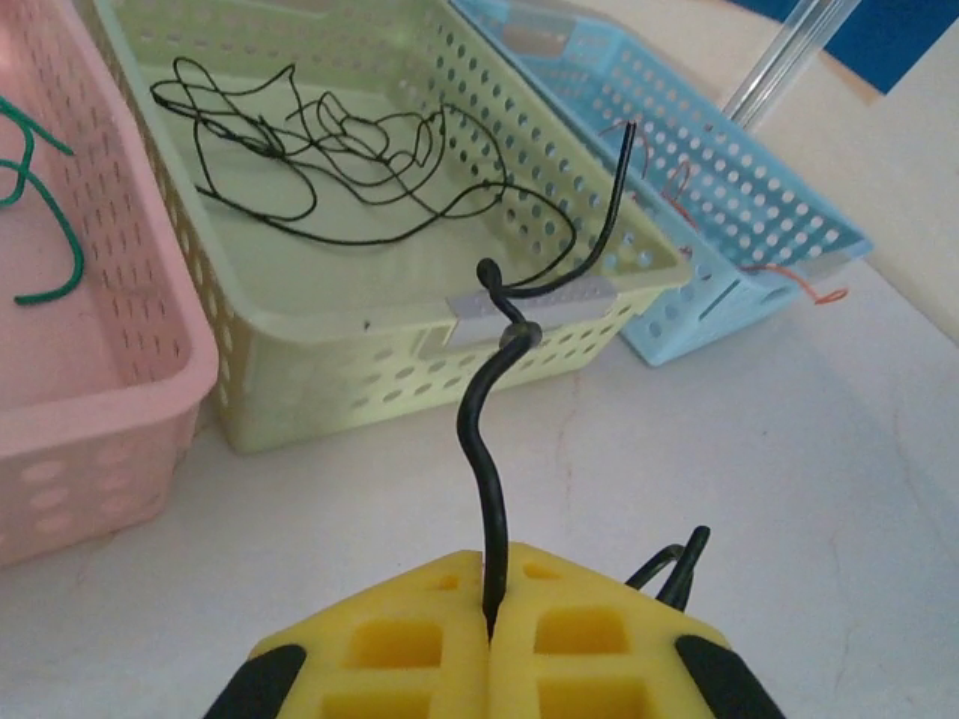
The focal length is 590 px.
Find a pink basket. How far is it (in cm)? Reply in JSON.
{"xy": [108, 367], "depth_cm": 21.3}
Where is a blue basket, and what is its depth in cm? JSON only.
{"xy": [754, 213], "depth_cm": 46.9}
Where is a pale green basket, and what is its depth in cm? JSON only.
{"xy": [334, 337], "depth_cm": 16.1}
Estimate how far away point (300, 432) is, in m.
0.217
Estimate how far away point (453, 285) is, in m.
0.325
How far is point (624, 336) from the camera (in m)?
0.363
